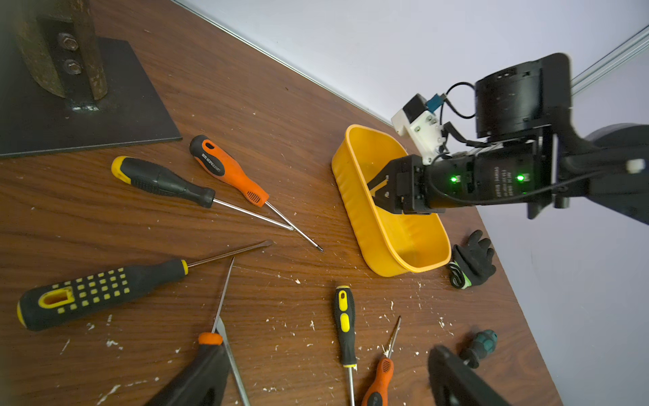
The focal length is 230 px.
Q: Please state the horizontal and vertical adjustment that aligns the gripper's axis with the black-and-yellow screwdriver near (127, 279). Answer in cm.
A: left: 15.3 centimetres and down: 3.0 centimetres
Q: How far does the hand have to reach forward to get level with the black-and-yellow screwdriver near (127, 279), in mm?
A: 75 millimetres
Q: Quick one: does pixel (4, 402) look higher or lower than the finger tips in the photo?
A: lower
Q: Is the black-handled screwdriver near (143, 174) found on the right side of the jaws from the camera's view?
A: no
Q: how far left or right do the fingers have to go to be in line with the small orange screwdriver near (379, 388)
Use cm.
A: right: 6.2 centimetres
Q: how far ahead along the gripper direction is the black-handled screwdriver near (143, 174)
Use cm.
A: 14.8 centimetres
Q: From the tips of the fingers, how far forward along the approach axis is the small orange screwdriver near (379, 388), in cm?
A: 8.8 centimetres
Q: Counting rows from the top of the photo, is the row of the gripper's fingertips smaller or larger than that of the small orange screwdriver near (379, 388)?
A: smaller
